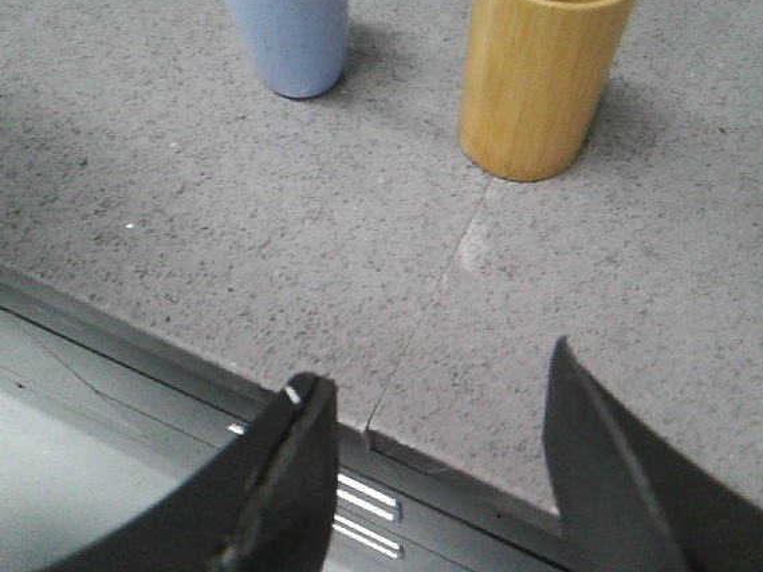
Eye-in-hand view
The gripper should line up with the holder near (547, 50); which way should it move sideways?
right
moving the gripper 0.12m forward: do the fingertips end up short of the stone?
Yes
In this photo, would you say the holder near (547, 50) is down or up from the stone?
up
